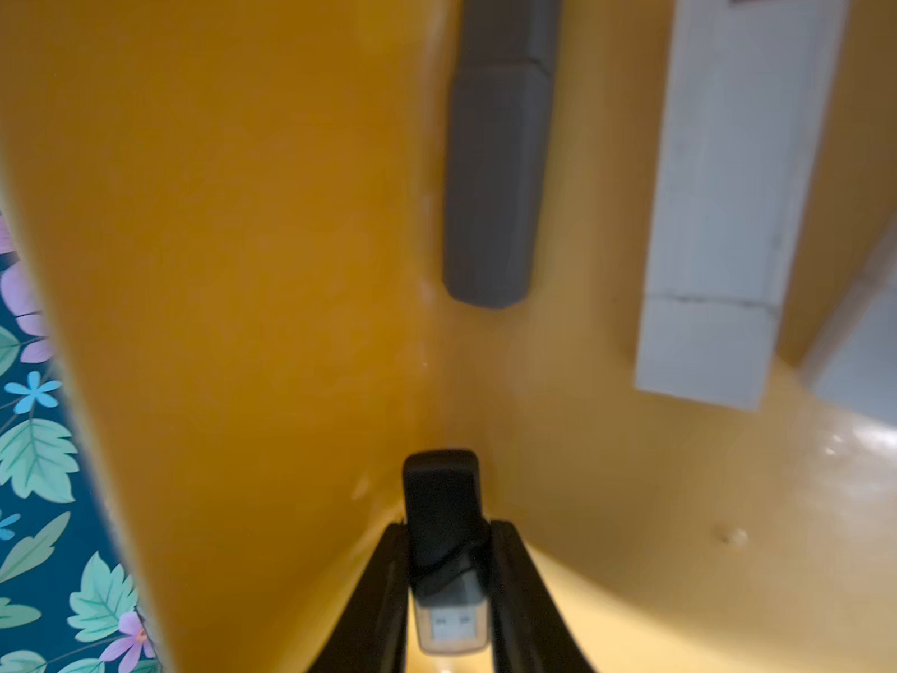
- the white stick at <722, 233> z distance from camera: 2 in
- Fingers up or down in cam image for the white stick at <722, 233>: up
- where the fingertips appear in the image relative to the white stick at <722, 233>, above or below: below
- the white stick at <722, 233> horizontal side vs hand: right
